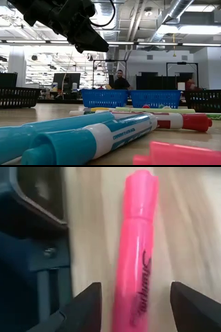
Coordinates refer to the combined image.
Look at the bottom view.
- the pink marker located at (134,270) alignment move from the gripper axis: 0.002 m to the left and 0.010 m up
